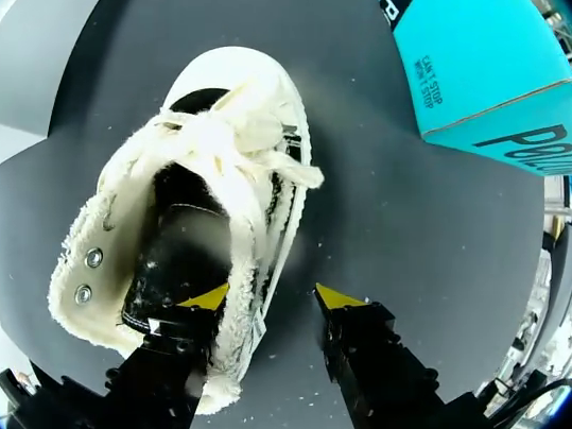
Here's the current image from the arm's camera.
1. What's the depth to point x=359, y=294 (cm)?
It's about 16.5 centimeters away.
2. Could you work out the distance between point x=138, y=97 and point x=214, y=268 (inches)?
It comes to 6.4 inches.
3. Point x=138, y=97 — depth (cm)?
It's about 14.1 centimeters away.
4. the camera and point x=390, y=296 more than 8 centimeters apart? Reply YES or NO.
YES
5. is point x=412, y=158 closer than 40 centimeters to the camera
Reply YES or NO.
YES
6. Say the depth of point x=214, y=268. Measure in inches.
Estimated at 3.7 inches.
